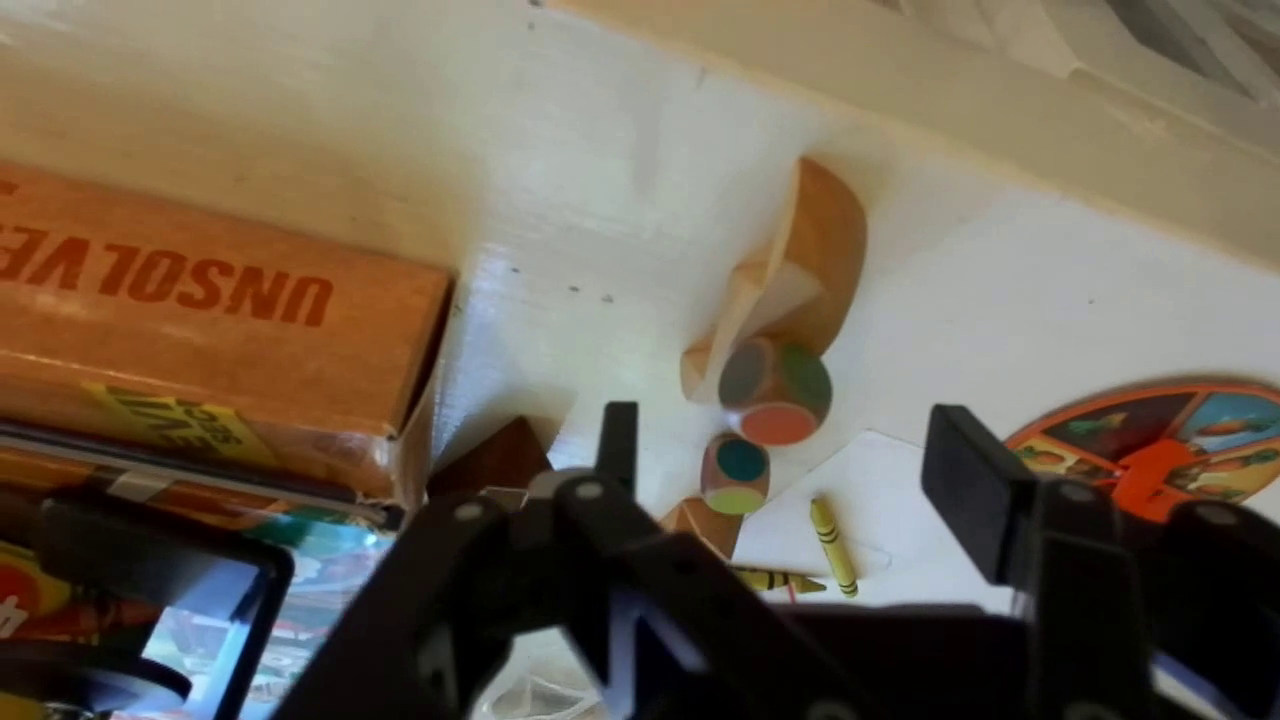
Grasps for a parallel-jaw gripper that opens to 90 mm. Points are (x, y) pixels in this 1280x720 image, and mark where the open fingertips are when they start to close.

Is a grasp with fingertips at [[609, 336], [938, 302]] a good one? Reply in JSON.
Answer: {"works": true}

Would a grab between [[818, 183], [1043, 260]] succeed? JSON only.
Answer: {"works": false, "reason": "misses"}

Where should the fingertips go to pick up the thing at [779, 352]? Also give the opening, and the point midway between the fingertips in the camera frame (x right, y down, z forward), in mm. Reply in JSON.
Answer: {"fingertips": [[681, 292], [846, 346]], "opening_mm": 45, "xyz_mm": [30, -10, 179]}

